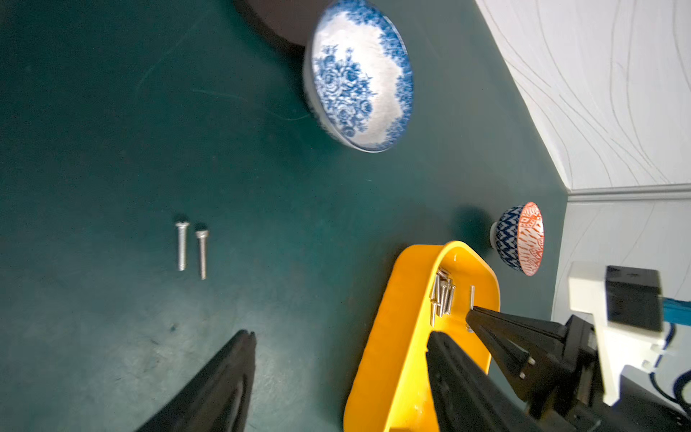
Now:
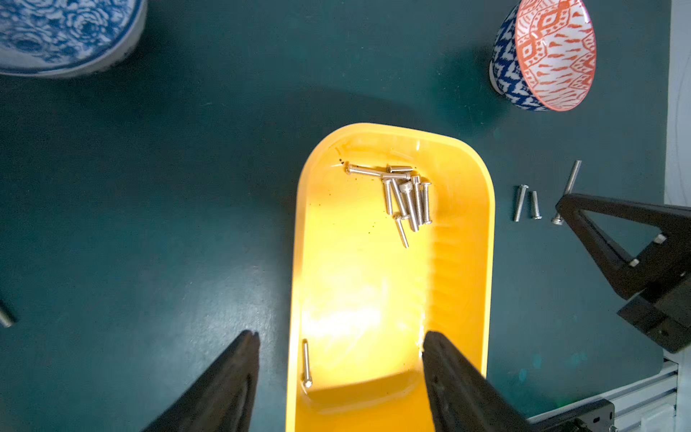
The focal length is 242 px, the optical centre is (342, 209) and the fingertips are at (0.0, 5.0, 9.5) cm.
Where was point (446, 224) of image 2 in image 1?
[458, 319]
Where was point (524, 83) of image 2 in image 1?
[516, 251]
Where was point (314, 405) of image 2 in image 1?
out of view
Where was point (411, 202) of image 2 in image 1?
[443, 295]
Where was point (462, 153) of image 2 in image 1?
[491, 278]
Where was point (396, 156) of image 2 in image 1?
[448, 263]
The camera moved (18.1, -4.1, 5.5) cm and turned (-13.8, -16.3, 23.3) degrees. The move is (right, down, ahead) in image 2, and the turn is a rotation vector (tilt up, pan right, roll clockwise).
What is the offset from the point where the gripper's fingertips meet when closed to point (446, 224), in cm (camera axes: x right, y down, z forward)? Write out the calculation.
In image 1: (458, 319)
Lens distortion: small
Corrected for the turn = (458, 319) rotated by (13.8, 16.3, -23.3) degrees = (577, 195)
Shift in x = 577 - 446 = 131 px
Pixels from centre = 577 - 342 = 235 px
Depth = (focal length × move right - pixels from centre × move ahead) / shift = (242 × 18.1 - 235 × 5.5) / 131 = (4380.2 - 1292.5) / 131 = 3087.7 / 131 = 23.6 cm
Right of the camera = (x - centre x) × depth / focal length = (446 - 342) × 23.6 / 242 = 10.1 cm
Down from the camera = (y - centre y) × depth / focal length = (224 - 209) × 23.6 / 242 = 1.5 cm
Offset = (right, down, depth) - fingertips = (10.1, 1.5, 23.6) - (0.0, 5.0, 9.5) = (10.1, -3.5, 14.1) cm
Would the fingertips close on that exact spot? no
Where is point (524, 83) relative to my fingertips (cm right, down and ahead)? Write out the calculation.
In image 1: (516, 251)
Lens distortion: small
Corrected for the turn = (516, 251) rotated by (13.8, 16.3, -23.3) degrees = (648, 82)
Shift in x = 648 - 524 = 124 px
Pixels from centre = 648 - 342 = 306 px
Depth = (focal length × move right - pixels from centre × move ahead) / shift = (242 × 18.1 - 306 × 5.5) / 124 = (4380.2 - 1683) / 124 = 2697.2 / 124 = 21.8 cm
Right of the camera ≈ 16.5 cm
Down from the camera ≈ -10.7 cm
Offset = (right, down, depth) - fingertips = (16.5, -10.7, 21.8) - (0.0, 5.0, 9.5) = (16.5, -15.7, 12.3) cm
Would the fingertips close on that exact spot? no
